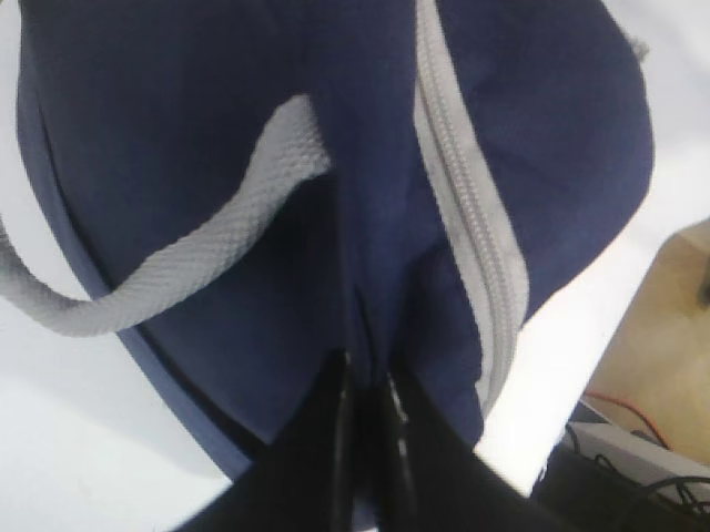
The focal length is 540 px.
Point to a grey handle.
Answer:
(189,266)

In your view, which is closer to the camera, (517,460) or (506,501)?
(506,501)

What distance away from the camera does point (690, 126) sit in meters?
0.430

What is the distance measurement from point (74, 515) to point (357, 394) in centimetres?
27.0

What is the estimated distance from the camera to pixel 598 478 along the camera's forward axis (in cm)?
80.8

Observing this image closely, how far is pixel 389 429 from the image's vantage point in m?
0.087

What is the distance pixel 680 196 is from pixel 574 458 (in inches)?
24.44

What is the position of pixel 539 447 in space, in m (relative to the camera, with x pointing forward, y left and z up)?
(0.342, -0.115, -0.124)

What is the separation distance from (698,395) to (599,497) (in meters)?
0.787

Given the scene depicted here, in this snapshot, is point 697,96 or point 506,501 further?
point 697,96

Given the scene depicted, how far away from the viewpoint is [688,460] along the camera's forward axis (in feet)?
2.808

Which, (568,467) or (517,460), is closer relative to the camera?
(517,460)

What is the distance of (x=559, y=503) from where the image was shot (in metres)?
0.803

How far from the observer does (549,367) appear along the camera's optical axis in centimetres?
35.7

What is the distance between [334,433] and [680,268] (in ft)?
5.350

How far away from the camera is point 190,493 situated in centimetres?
30.6

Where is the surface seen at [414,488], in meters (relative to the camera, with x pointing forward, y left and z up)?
(0.070, -0.008, -0.030)

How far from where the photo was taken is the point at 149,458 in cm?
30.8
